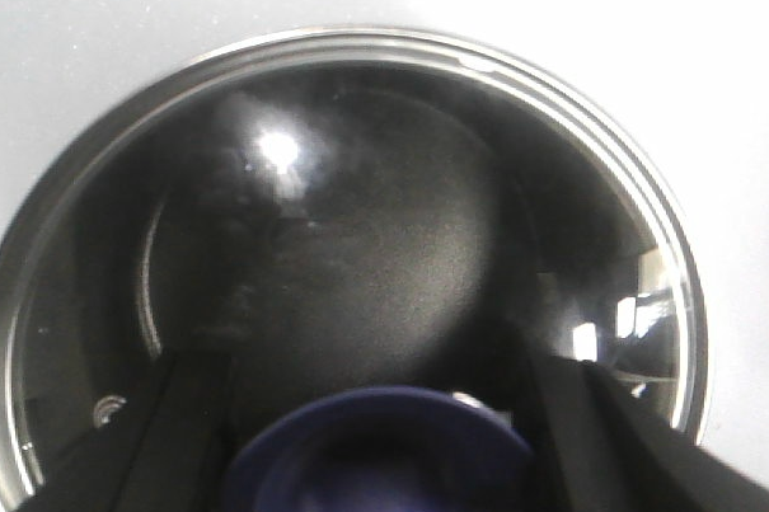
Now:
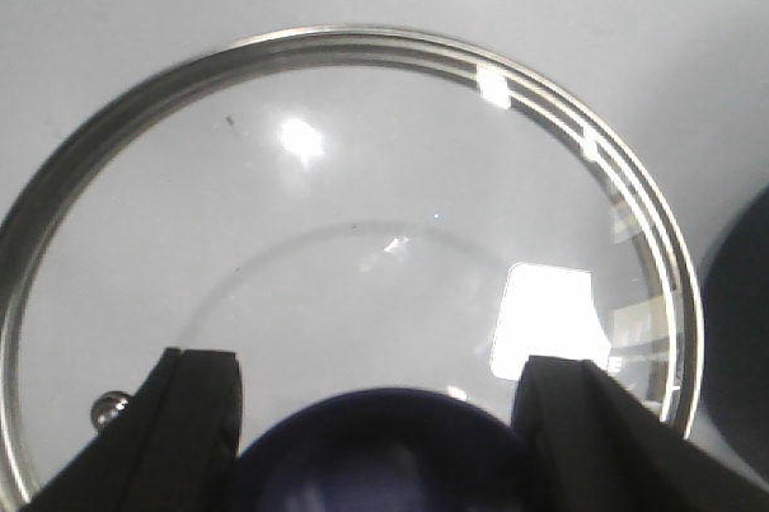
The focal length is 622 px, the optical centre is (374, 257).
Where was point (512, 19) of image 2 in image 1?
out of view
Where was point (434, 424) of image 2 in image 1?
on the gripper
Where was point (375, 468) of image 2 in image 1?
moved
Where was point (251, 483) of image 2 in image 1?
on the gripper
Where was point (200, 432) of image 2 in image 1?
on the gripper
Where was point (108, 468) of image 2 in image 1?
on the gripper
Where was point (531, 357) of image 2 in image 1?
on the gripper
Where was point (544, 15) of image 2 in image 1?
out of view
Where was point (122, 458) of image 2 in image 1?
on the gripper
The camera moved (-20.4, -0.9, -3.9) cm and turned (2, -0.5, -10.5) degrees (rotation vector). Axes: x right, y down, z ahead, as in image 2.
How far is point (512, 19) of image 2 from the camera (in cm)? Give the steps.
Same point in image 1: out of view, so can't triangulate
Depth by eye ≈ 23.3 cm
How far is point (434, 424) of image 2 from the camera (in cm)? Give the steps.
Same point in image 1: it moves with the camera, so can't triangulate
Depth by eye ≈ 10.5 cm
